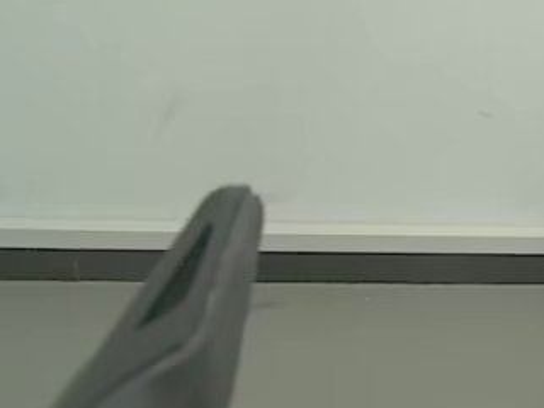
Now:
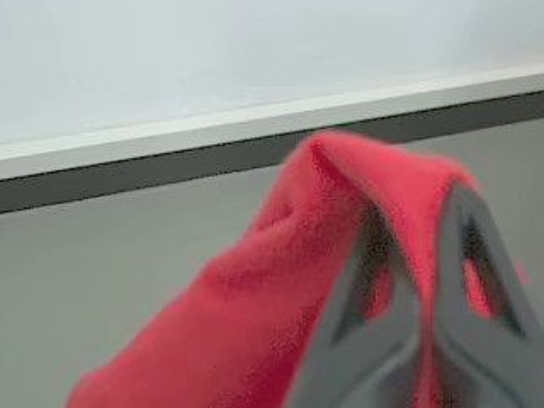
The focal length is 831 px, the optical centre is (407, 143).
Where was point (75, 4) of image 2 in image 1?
[465, 118]
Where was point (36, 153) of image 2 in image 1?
[409, 236]
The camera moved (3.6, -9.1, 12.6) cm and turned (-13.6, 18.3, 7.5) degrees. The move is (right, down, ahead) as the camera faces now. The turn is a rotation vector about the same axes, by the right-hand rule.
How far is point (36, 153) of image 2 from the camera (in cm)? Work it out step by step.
Same point in image 1: (409, 236)
Lens distortion: small
With the camera's turn undone = (409, 236) rotated by (13.6, -18.3, -7.5) degrees = (133, 53)
Parallax in y = 53 - 153 = -100 px
Pixels from centre = 53 - 143 = -90 px
Depth = (focal length × move down - pixels from centre × move ahead) / parallax = (831 × (-9.1) - (-90) × 12.6) / (-100) = (-7562.1 - (-1134)) / (-100) = -6428.1 / (-100) = 64.3 cm
